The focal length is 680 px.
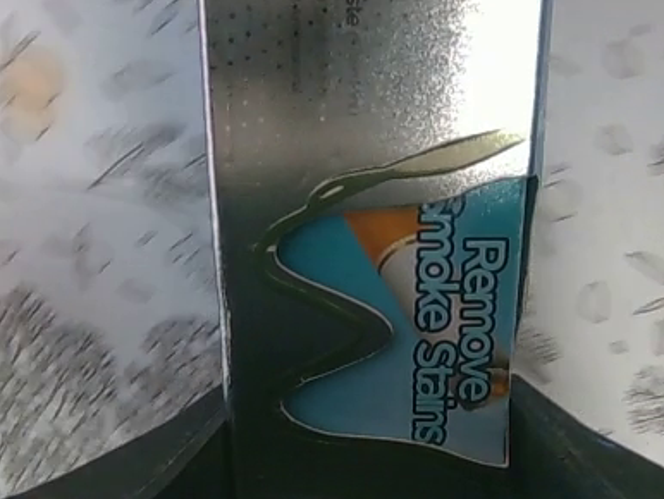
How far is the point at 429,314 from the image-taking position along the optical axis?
0.101 meters

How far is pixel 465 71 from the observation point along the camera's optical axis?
0.093 m

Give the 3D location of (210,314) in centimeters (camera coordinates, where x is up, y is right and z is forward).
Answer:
(-1.4, -2.6, 14.8)

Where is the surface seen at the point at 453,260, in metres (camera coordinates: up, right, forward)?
(-0.002, 0.018, 0.099)

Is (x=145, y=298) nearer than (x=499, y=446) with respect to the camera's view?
No

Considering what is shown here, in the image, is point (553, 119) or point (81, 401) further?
point (81, 401)

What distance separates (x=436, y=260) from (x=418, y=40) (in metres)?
0.031

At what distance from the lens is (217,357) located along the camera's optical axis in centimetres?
15.0

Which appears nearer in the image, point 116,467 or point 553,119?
point 116,467

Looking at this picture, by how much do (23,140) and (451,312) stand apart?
0.094 meters

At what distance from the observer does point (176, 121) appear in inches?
5.43

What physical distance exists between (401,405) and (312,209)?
34 millimetres

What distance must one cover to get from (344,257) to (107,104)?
0.066 m

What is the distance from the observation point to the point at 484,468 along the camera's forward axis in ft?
0.354

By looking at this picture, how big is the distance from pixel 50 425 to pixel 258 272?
86 mm

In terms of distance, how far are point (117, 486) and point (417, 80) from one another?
66 mm

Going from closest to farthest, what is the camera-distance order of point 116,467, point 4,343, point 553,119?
point 116,467 → point 553,119 → point 4,343

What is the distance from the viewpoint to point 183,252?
145 millimetres

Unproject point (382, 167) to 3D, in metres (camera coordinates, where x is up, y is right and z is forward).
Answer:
(0.011, 0.007, 0.097)

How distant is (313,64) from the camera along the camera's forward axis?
0.094 metres

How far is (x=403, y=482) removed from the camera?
0.357ft

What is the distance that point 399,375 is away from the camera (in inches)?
4.11

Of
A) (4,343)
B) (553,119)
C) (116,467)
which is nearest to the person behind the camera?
(116,467)
